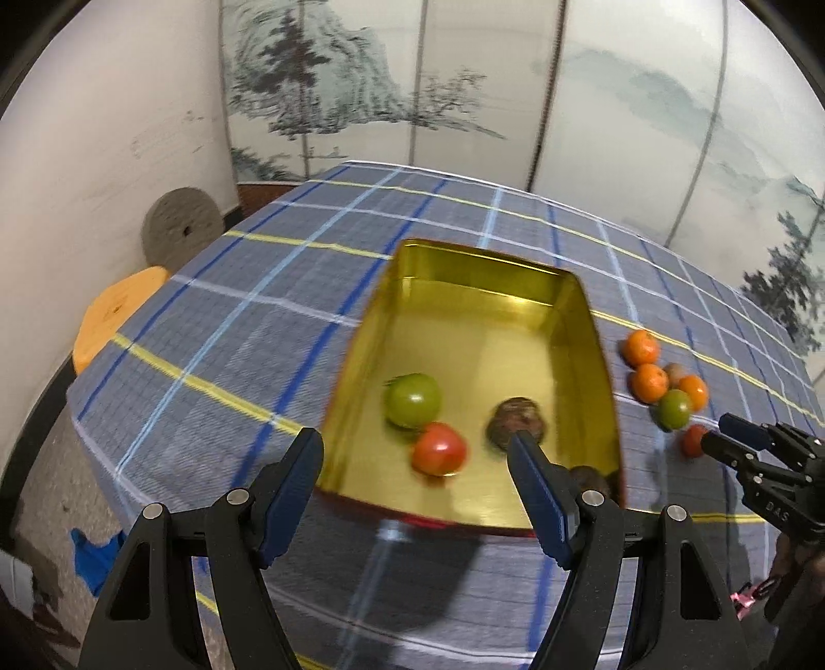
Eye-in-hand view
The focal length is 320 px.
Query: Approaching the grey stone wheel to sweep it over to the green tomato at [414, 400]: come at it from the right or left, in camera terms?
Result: left
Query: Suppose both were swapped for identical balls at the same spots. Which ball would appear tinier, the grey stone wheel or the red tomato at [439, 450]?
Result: the grey stone wheel
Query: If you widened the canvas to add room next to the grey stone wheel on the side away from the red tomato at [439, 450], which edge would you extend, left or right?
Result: left
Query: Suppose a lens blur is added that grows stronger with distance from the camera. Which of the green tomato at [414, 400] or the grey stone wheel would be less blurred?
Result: the green tomato
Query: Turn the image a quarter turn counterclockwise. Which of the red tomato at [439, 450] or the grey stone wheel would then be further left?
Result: the grey stone wheel
